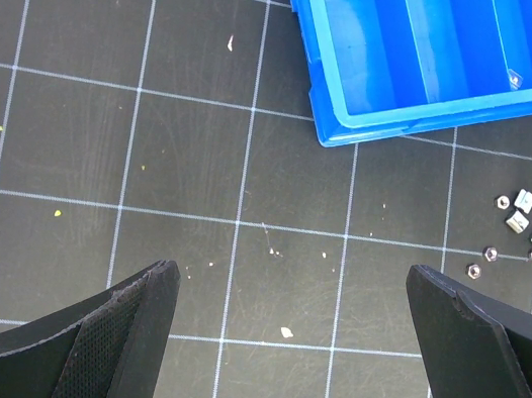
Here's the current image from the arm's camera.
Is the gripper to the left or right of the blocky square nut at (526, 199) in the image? Left
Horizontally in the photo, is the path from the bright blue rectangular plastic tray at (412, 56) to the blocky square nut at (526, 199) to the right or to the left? Right
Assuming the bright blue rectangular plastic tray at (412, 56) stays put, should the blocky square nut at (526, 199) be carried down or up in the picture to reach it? Up
